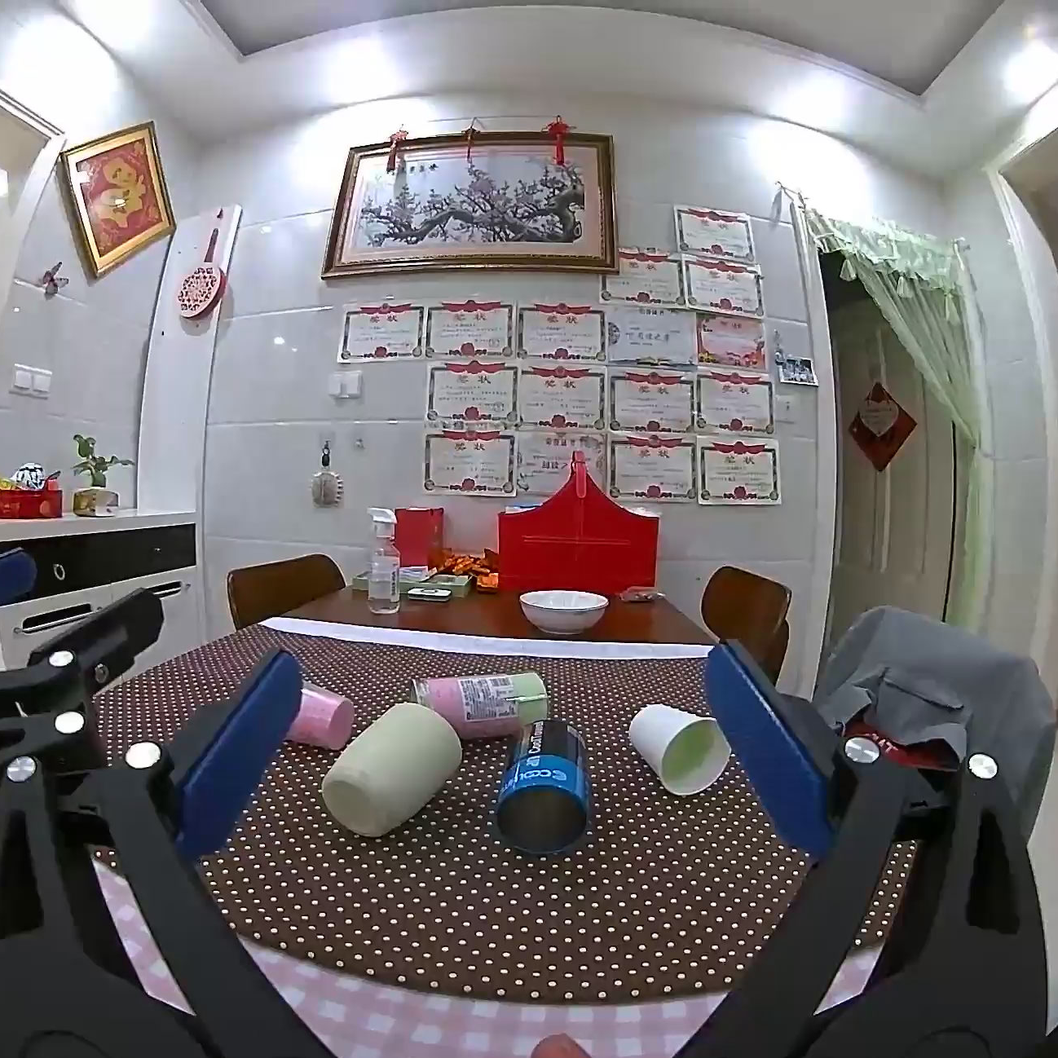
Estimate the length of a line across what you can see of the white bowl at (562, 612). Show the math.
Real size ≈ 14.7 cm
Edge pixels: (524, 612), (604, 612)
Size in pixels = 604 − 524 = 80 px
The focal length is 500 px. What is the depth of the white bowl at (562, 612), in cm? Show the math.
Depth = focal length × real size ÷ size in pixels = 500 × 14.7 ÷ 80 = 91.9 cm
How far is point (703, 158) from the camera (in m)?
1.42
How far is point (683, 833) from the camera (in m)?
0.31
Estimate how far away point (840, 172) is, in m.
1.38
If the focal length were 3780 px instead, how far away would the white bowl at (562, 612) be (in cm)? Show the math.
Depth = focal length × real size ÷ size in pixels = 3780 × 14.7 ÷ 80 = 694.6 cm
